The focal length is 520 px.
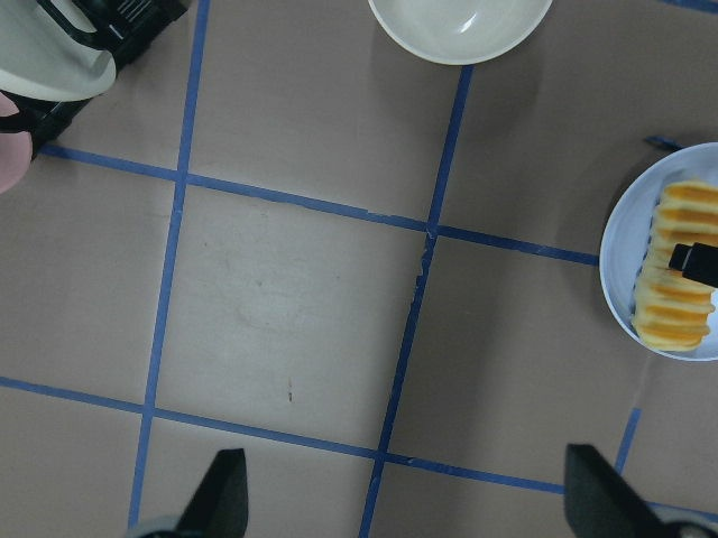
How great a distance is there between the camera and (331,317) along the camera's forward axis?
51.0 cm

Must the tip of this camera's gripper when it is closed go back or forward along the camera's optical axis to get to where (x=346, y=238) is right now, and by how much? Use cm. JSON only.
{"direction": "forward", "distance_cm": 33.5}

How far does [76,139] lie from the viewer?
1.581 ft

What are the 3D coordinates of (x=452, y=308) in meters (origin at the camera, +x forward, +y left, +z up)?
(0.506, -0.088, -0.037)

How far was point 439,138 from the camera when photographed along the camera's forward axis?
0.478 m

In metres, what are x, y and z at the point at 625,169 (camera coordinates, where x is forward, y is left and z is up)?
(0.481, -0.244, 0.094)

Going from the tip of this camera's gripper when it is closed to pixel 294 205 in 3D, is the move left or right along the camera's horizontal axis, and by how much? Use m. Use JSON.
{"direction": "left", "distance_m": 0.076}

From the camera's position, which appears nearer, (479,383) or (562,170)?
(562,170)

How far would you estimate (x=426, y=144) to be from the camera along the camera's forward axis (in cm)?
47.9

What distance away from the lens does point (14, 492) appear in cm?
54.8

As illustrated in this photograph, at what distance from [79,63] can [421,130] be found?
291 mm

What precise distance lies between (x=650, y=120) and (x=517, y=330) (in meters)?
0.227

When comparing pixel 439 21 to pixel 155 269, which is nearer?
pixel 439 21

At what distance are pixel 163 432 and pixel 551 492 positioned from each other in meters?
0.406

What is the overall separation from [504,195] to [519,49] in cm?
12.9

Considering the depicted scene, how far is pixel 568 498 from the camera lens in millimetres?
143

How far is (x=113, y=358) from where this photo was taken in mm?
520

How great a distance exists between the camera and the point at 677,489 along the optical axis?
53.8 cm

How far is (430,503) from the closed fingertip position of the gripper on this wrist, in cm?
43.1

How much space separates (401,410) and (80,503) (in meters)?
0.355

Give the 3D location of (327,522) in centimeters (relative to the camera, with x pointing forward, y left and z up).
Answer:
(55.0, 3.7, -26.7)

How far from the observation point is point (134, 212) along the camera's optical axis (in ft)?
1.618

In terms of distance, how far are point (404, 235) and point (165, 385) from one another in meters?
0.282

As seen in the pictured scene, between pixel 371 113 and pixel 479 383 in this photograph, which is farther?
pixel 479 383

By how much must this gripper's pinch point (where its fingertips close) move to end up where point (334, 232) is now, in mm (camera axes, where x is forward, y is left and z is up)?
(334, 38, 94)
